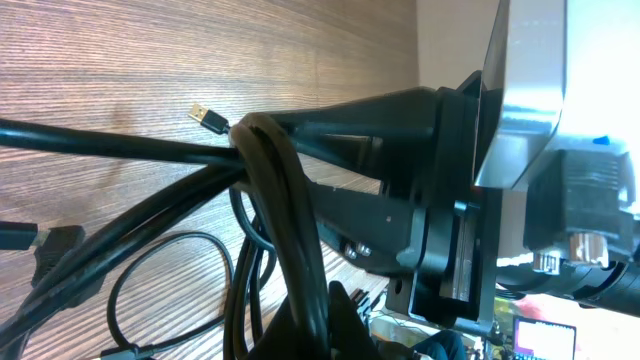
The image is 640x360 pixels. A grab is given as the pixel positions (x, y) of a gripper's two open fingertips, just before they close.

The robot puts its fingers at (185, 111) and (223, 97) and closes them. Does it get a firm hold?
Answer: No

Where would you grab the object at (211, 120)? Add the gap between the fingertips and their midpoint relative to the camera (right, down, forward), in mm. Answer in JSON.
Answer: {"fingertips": [[188, 143], [221, 102]], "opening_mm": 60, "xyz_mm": [-116, -60, 328]}

